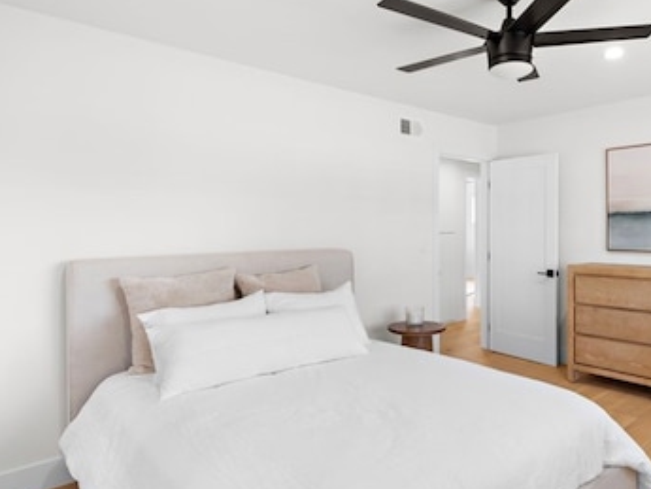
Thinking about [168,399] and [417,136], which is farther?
[417,136]

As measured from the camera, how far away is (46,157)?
290 cm

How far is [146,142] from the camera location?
3156mm

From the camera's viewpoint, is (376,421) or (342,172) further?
(342,172)

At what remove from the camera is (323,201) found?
3832 mm

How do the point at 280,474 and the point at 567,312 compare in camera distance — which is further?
the point at 567,312

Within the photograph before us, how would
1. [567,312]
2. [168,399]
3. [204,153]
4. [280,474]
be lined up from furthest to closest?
[567,312]
[204,153]
[168,399]
[280,474]

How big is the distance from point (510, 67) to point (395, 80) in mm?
1638

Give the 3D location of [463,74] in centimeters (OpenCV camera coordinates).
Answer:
(98, -120, 328)

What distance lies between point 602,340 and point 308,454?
9.82ft

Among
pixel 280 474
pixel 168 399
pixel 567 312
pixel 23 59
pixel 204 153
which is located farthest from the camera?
pixel 567 312

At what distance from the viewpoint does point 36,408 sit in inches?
115

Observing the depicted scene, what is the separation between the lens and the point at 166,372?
2.42m

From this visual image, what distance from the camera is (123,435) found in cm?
216

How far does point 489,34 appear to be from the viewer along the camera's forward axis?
1940mm

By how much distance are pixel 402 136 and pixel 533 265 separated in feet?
5.81

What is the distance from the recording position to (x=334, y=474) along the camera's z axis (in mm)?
1510

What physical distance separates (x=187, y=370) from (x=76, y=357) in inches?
30.4

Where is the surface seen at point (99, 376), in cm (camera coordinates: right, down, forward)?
(-111, 68, 291)

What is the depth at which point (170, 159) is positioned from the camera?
323 centimetres

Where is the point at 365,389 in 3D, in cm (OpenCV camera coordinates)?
(20, 64, 223)

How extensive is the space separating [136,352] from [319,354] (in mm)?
923

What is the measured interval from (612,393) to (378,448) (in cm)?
281
